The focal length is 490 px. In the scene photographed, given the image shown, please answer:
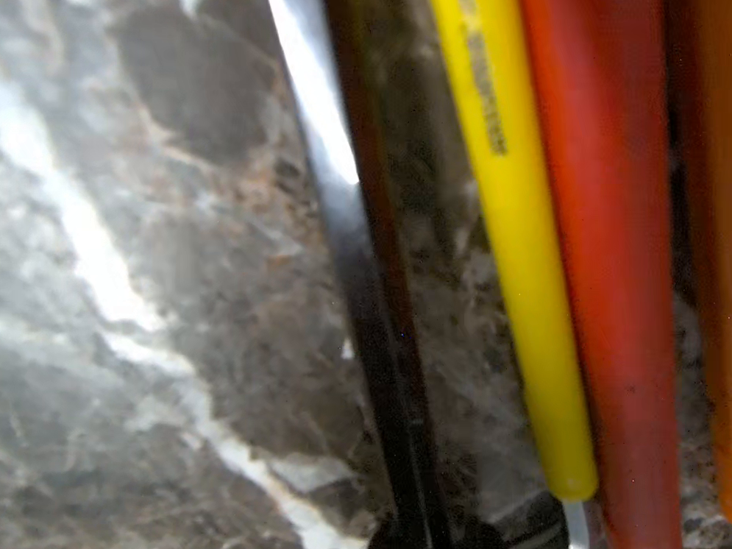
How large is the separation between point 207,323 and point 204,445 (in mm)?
21

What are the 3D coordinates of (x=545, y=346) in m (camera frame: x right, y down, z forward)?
(0.025, 0.009, 0.067)

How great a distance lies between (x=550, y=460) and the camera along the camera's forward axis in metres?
0.080

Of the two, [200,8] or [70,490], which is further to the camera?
[70,490]

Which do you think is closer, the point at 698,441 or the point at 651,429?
the point at 651,429

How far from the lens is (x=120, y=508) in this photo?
8.6cm

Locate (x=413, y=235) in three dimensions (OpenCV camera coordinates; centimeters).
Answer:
(0.7, -0.5, 6.7)

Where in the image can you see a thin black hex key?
(332, 151)

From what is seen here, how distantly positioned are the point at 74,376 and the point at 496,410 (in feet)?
0.207

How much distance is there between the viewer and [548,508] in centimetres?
9.9

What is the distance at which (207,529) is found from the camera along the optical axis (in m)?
0.090

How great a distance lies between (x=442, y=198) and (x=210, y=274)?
0.032 metres

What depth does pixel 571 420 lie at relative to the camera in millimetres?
74

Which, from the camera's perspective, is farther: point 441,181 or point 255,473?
point 255,473

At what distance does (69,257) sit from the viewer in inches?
2.54

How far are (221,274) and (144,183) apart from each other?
0.045ft

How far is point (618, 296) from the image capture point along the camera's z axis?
61 mm

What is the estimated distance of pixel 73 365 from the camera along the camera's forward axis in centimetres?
7.2
